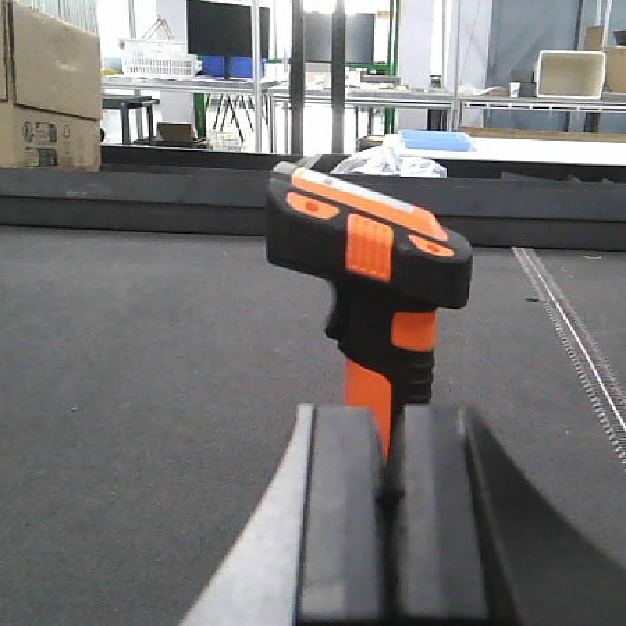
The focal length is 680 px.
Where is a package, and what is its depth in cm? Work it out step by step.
Location: (20, 70)
Endpoints: (17, 166), (23, 5)
Apparent size = sqrt((23 - 17)**2 + (166 - 5)**2) = 161 px
Real size ~ 21.5 cm
Distance from the camera = focal length * real size / apparent size = 680 * 21.5 / 161 = 90.8 cm
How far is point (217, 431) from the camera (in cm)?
44.9
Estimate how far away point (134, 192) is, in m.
0.912
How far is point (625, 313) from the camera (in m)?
0.681
